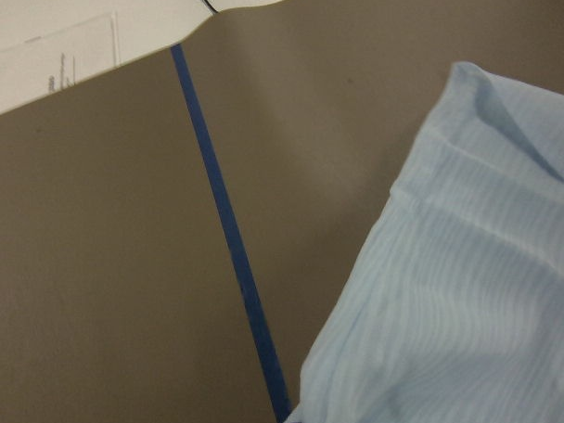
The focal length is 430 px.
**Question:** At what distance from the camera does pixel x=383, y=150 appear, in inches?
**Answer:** About 11.7 inches.

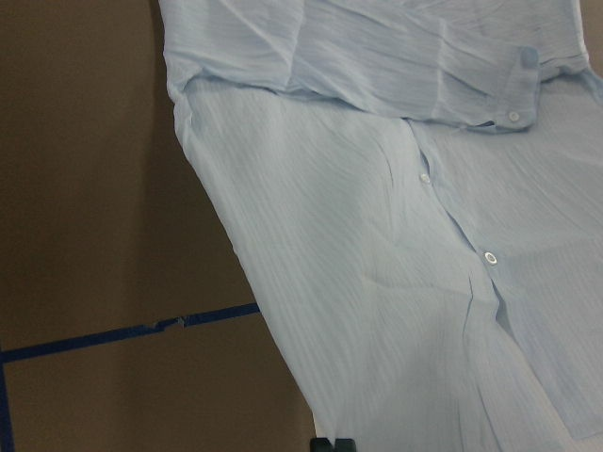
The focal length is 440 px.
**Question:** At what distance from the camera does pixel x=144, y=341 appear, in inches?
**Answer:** About 14.9 inches.

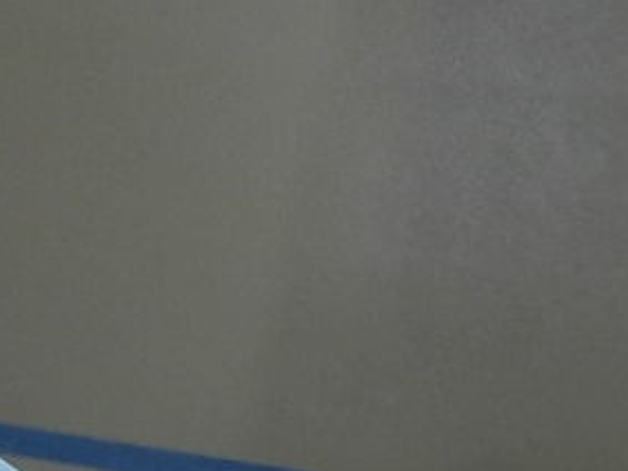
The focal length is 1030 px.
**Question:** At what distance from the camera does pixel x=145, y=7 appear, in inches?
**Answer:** About 16.3 inches.

